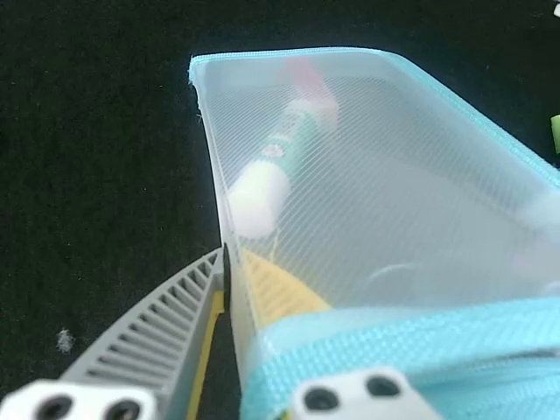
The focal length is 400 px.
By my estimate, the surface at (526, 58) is 25.6 centimetres from the camera.
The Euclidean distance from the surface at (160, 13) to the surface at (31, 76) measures 8.0 centimetres.
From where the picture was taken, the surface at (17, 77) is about 22.1 centimetres away.
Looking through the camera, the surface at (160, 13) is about 23.1 centimetres away.
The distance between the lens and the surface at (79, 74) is 22.5 centimetres.
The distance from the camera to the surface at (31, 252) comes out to 21.5 centimetres.
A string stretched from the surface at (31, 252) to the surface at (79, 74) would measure 10.1 centimetres.
